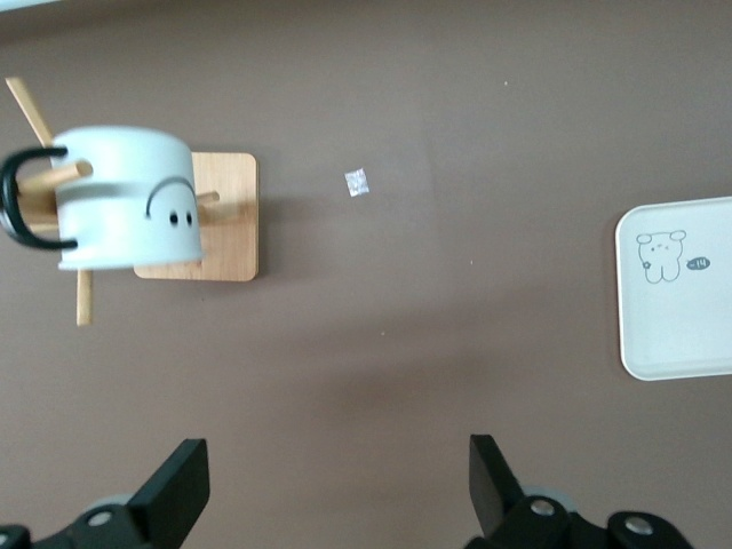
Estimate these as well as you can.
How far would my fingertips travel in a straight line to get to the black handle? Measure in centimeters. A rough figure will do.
23
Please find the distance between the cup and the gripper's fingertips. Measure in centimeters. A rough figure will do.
21
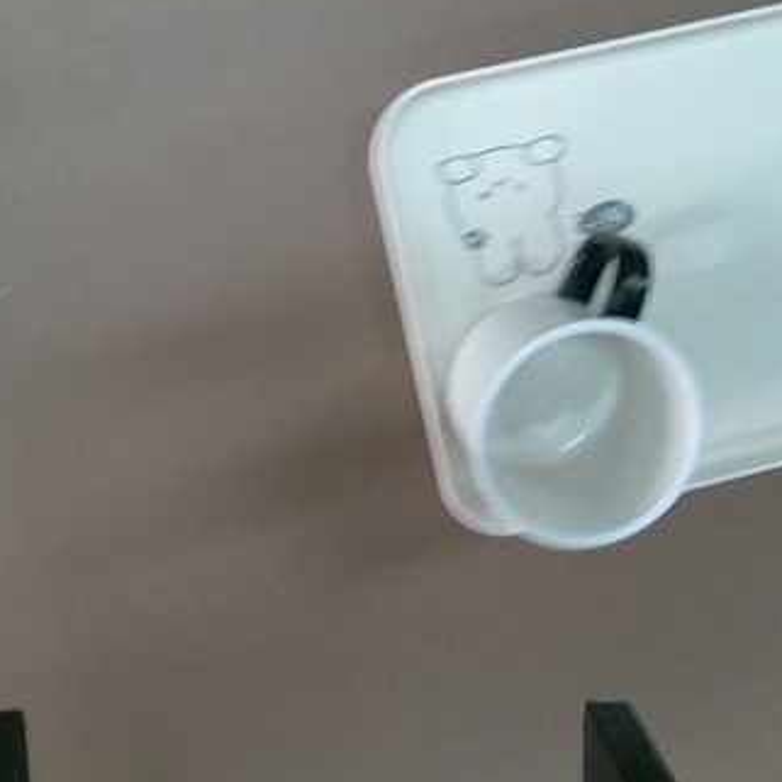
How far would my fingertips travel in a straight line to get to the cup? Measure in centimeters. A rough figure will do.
32
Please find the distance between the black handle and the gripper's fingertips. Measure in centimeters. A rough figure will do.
31
